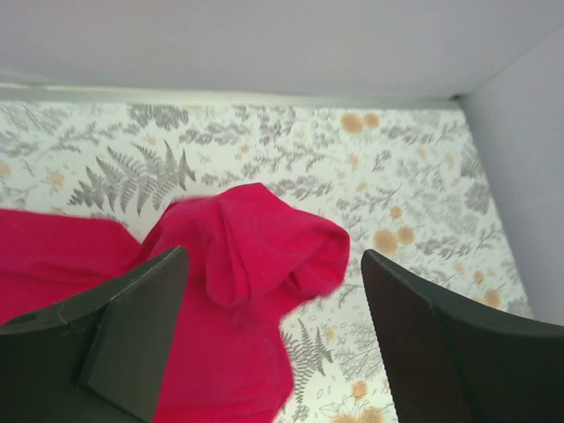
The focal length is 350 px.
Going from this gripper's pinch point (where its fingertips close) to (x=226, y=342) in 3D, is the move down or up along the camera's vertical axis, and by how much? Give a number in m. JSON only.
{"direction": "down", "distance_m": 0.131}

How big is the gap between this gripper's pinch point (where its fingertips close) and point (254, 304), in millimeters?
286

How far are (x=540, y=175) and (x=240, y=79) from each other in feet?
1.690

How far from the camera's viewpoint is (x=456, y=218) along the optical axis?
574mm

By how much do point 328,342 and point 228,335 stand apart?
0.444 feet

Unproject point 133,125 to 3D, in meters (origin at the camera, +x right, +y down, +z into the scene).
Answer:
(-0.192, -0.121, 0.467)

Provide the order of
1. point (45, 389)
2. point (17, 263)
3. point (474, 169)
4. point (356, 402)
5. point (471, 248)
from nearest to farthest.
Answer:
point (45, 389) < point (17, 263) < point (356, 402) < point (471, 248) < point (474, 169)

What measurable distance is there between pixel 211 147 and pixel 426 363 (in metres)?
0.445

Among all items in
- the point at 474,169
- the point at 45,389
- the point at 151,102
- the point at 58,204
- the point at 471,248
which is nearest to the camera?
the point at 45,389

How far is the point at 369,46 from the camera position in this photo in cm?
49.4

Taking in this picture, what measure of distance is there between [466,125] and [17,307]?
0.748 metres

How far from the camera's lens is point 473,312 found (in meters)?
0.080

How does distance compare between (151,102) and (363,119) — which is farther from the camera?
(363,119)

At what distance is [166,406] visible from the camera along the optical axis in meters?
0.365

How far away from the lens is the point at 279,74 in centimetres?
52.0

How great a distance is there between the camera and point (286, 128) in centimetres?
53.4

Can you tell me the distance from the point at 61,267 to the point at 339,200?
1.218 feet

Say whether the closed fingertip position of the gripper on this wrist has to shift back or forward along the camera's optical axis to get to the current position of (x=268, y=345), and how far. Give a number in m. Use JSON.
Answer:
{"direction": "forward", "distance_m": 0.270}

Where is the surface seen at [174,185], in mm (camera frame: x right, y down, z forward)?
(-134, -39, 458)

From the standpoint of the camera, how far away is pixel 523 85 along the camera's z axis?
23.03 inches

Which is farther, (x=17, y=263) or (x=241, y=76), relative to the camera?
(x=241, y=76)

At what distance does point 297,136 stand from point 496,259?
15.40 inches

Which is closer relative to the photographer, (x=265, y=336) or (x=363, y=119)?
(x=265, y=336)

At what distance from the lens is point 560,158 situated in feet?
1.765

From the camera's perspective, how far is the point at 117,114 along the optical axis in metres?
0.466

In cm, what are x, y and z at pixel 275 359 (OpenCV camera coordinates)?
(0.0, 17.6, 41.8)

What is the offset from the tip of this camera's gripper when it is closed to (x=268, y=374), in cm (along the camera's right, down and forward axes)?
(-0.7, 17.2, 25.9)
